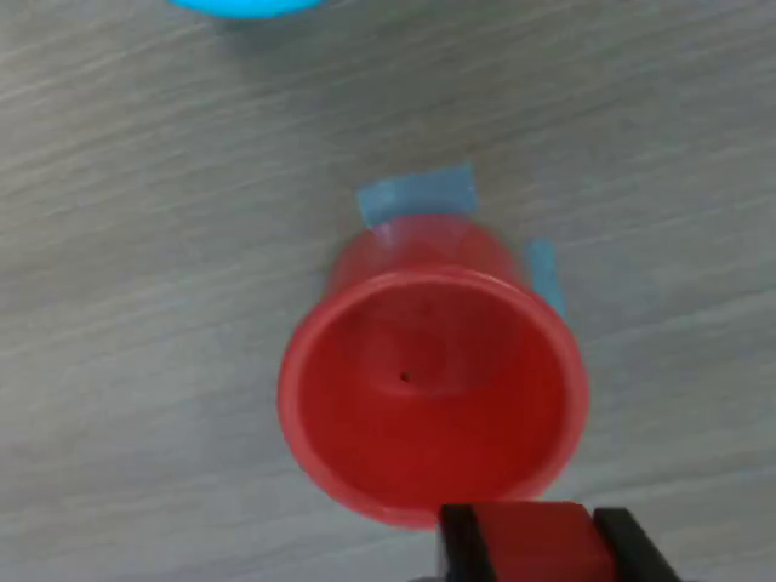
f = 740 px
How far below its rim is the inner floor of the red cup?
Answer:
approximately 2.6 in
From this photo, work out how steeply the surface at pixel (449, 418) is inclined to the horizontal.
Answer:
approximately 86 degrees
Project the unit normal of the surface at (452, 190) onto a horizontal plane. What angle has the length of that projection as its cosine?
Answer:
approximately 89 degrees
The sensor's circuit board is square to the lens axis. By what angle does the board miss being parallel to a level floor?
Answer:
approximately 24 degrees
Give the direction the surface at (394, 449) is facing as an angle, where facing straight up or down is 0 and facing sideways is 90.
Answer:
approximately 82 degrees
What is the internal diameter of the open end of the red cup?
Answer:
approximately 3.5 in
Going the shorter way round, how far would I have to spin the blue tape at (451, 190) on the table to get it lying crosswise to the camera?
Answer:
approximately 11 degrees
